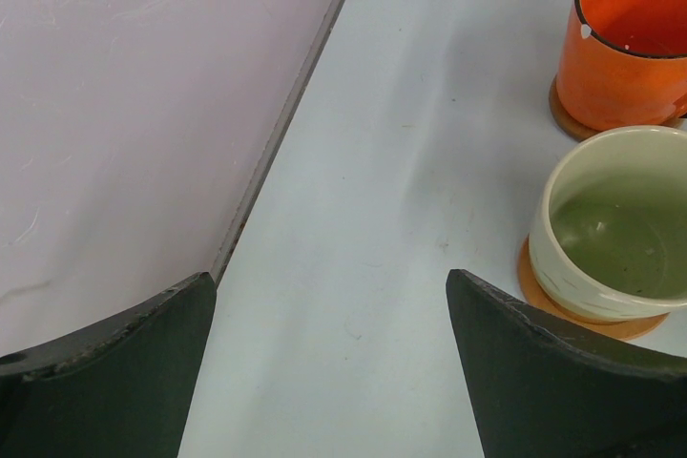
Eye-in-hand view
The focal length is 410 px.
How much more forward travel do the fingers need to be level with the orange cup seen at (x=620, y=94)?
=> Around 137 mm.
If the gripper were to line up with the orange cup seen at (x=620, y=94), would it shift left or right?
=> Right.
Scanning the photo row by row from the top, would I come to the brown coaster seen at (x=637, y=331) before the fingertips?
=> No.
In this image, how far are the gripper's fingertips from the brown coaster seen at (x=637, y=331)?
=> Around 212 mm.
